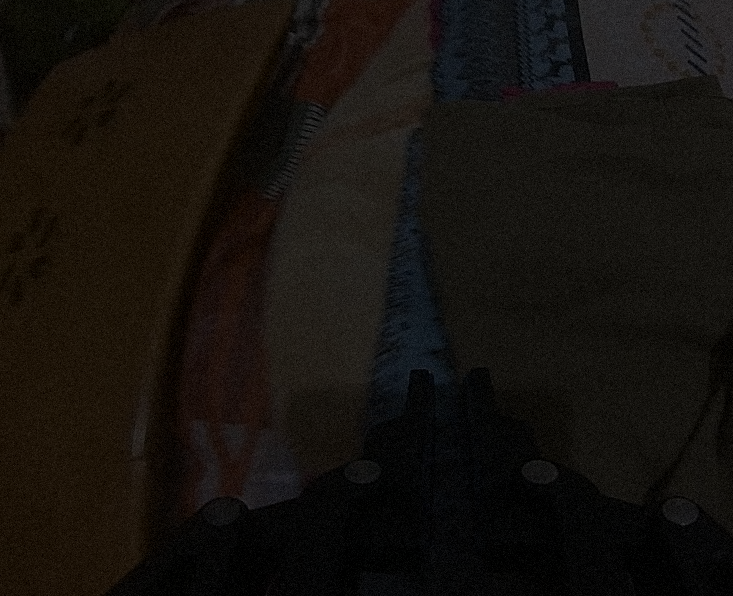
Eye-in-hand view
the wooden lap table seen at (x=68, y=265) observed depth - 9.6 inches.
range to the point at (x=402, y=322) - 5.7 inches.
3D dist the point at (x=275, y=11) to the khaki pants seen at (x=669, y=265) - 13.6 inches.
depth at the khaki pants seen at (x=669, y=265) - 4.5 inches.
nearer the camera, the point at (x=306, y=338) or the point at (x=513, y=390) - The point at (x=513, y=390).
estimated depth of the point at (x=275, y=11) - 12.4 inches.
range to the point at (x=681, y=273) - 4.4 inches.
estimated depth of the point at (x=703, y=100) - 5.0 inches.
